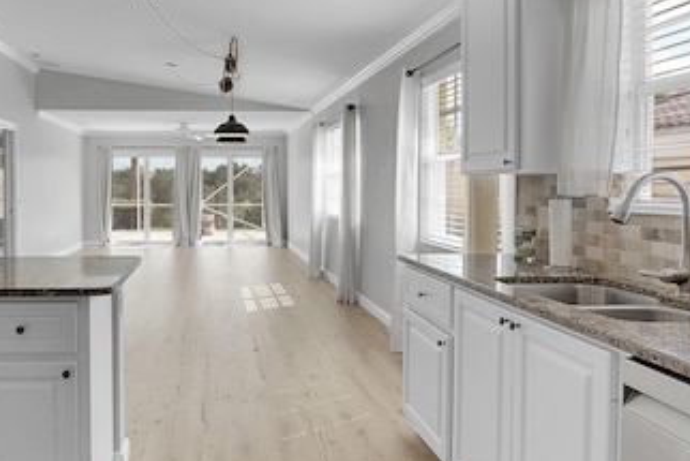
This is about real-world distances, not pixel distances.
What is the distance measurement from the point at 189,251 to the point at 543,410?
862cm

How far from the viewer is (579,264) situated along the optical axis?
107 inches

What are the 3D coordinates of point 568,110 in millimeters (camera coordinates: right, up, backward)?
(854, 493, -2429)

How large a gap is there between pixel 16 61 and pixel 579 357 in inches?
265

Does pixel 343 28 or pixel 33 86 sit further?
pixel 33 86

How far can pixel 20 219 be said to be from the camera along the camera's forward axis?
20.8 ft

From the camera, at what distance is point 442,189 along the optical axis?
441 centimetres

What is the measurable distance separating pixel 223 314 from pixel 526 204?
3.16m

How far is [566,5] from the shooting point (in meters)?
2.48

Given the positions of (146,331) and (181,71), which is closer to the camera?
(146,331)

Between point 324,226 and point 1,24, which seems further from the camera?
point 324,226

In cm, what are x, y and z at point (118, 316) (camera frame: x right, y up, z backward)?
(-96, -36, -221)

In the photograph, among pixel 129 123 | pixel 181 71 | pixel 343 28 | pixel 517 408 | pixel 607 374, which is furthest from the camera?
pixel 129 123

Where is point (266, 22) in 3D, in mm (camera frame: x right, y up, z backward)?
(-635, 1619, -4161)

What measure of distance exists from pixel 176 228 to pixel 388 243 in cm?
669

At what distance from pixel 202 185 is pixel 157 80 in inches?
162

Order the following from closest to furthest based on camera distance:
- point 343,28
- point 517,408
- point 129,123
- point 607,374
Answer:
point 607,374 < point 517,408 < point 343,28 < point 129,123

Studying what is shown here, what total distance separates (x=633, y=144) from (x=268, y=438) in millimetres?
2069

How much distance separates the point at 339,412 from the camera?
3.19 m

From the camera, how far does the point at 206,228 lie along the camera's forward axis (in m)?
11.1

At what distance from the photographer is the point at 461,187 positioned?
13.3 feet

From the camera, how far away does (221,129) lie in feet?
17.1

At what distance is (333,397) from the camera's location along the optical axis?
3.40 metres
